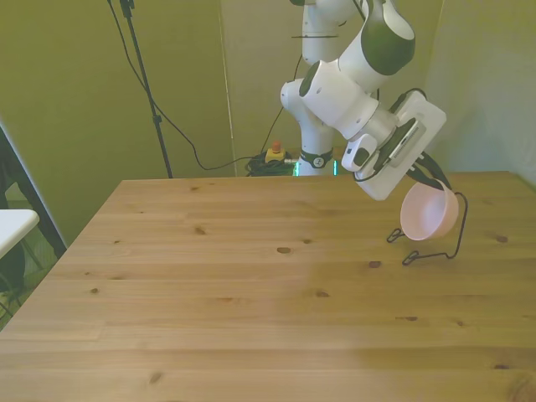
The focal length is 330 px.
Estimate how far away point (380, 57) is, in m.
0.542
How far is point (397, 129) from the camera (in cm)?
59.4
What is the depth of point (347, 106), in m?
0.563
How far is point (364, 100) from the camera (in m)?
0.573
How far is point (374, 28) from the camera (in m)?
0.535
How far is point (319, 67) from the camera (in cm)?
56.5
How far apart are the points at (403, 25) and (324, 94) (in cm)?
16.3
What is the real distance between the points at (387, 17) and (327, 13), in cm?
22.1
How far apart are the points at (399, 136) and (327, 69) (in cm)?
17.7
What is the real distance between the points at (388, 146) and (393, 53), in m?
0.152
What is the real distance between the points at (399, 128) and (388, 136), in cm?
4.2
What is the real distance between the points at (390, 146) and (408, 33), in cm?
18.4
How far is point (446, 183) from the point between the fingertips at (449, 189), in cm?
2.1
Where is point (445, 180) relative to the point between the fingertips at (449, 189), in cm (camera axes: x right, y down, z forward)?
-1.6, -1.7, -1.5
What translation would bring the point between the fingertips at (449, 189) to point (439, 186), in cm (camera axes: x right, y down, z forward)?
-2.6, -0.6, -1.3
